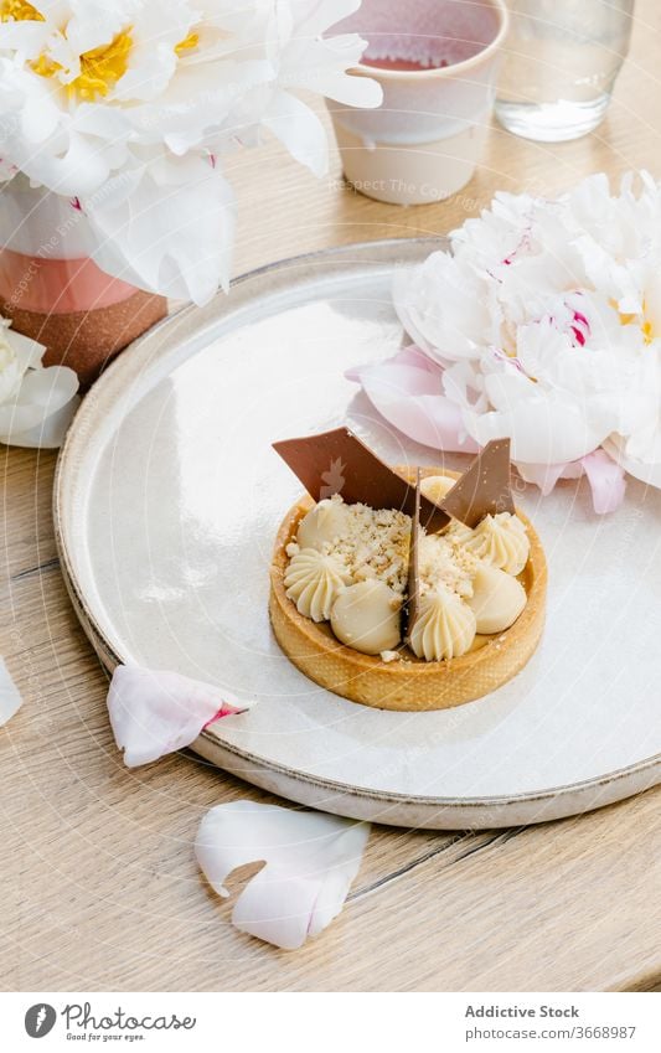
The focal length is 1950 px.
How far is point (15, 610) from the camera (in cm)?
61.8
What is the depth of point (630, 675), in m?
0.593
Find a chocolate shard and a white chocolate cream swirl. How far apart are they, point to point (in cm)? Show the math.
Chocolate shard: at (354, 475), depth ~ 60.0 cm
White chocolate cream swirl: at (315, 583), depth ~ 58.3 cm
Offset across the image ~ 3.5 cm
Depth offset = 60.0 - 58.3 = 1.7 cm
Distance = sqrt(offset across the image**2 + depth offset**2) = sqrt(3.5**2 + 1.7**2) = 3.9 cm
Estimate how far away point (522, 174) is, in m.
0.792
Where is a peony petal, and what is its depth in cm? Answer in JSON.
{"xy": [287, 870], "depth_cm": 54.6}
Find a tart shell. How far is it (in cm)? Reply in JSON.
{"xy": [406, 670], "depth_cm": 57.0}
